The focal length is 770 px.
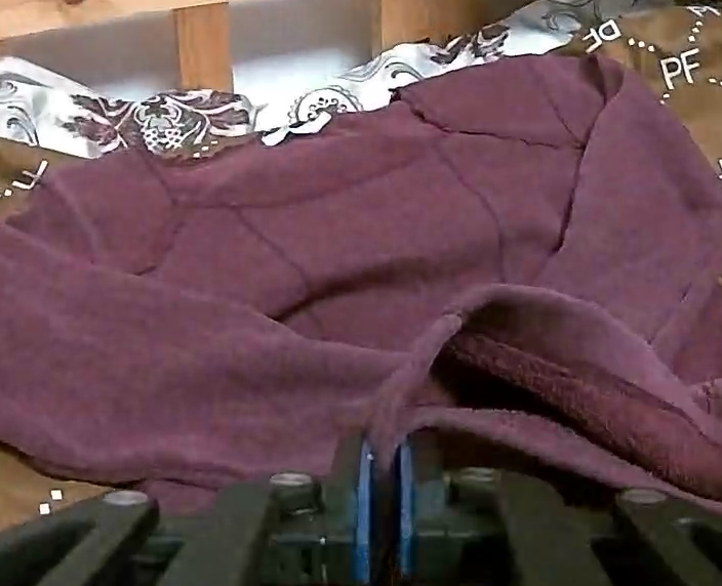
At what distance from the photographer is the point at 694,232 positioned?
1.503 ft

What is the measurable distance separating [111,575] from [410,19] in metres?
0.683

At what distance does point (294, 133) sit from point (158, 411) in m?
0.266

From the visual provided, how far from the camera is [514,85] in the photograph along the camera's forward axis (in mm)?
553

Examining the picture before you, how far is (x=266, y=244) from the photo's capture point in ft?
1.420

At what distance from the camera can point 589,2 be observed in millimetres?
632

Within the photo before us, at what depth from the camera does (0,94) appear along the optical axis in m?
0.531

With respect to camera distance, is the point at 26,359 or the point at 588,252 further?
the point at 588,252

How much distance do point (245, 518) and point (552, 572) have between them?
0.122 ft

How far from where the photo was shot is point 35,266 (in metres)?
0.390

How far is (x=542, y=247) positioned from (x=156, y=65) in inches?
14.75

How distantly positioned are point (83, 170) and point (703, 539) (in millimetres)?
472

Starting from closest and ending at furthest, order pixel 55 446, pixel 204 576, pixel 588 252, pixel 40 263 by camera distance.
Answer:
pixel 204 576, pixel 55 446, pixel 40 263, pixel 588 252

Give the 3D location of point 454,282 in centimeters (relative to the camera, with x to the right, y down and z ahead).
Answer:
(5.5, -0.6, 44.9)

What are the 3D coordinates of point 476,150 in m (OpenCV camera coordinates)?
(0.078, -0.097, 0.507)

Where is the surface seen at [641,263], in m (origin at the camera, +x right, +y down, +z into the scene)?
(0.173, -0.017, 0.449)

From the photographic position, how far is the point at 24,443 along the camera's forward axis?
324 mm

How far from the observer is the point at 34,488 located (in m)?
0.316

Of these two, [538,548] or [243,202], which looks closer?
[538,548]

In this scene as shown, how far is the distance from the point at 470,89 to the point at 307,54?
202mm

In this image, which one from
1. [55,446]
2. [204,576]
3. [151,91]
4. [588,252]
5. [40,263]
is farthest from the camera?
[151,91]

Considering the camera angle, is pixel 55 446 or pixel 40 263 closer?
pixel 55 446

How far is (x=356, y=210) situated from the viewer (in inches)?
18.31
